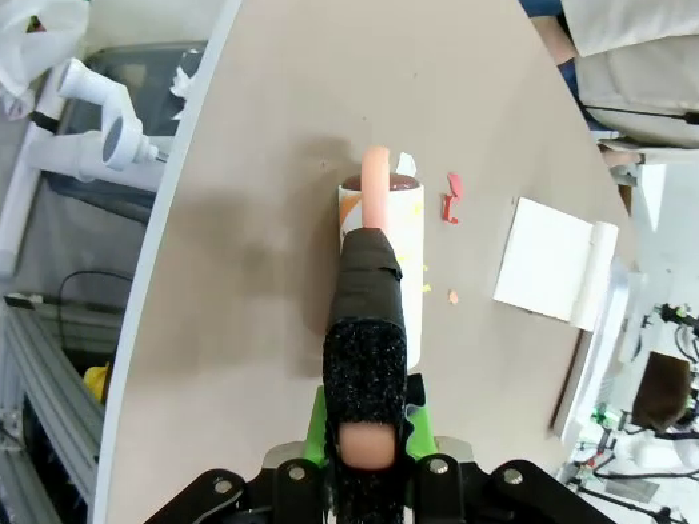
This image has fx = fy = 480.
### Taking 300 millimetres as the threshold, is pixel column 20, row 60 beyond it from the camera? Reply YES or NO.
YES.

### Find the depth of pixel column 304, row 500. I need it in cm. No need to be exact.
9 centimetres.

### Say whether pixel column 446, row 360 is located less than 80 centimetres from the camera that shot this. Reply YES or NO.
YES.

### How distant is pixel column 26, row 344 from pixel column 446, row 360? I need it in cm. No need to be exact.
57 centimetres.

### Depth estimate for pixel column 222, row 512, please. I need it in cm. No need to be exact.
9 centimetres.

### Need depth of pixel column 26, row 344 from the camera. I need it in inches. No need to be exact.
23 inches.

